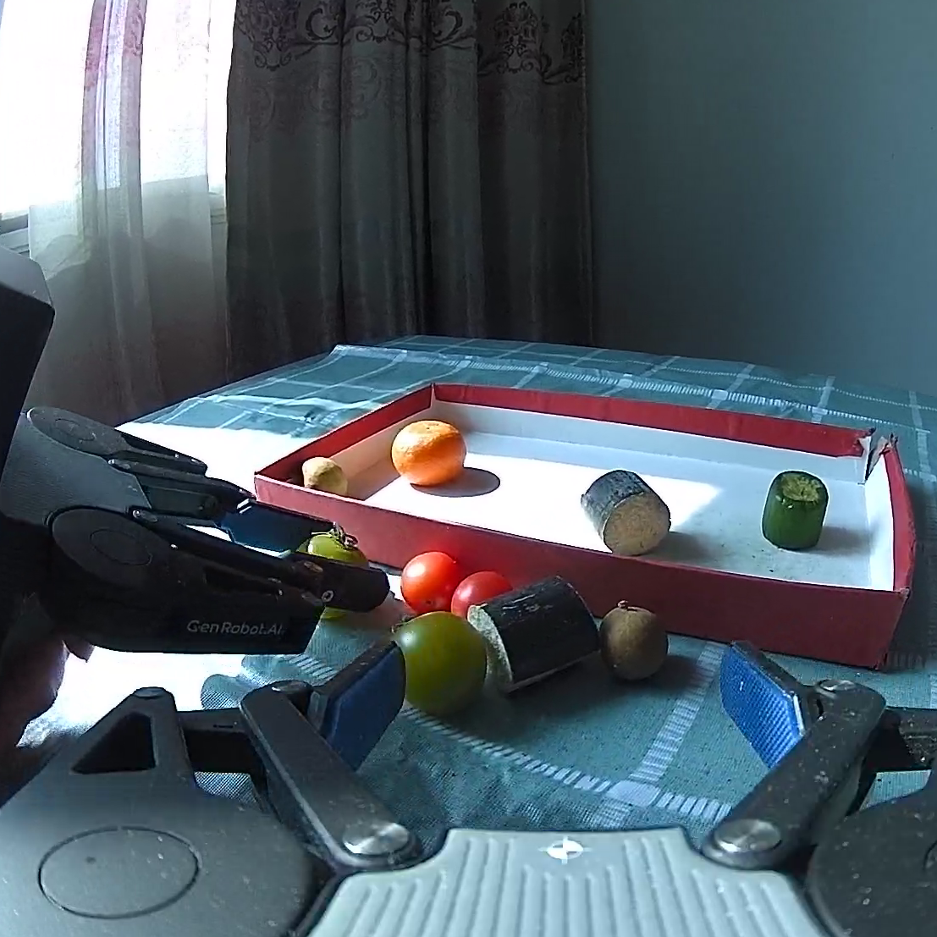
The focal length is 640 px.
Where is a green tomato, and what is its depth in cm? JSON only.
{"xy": [444, 652], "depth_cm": 19.8}
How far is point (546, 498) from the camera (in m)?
0.36
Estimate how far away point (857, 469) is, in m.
0.37
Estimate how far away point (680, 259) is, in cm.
127.2
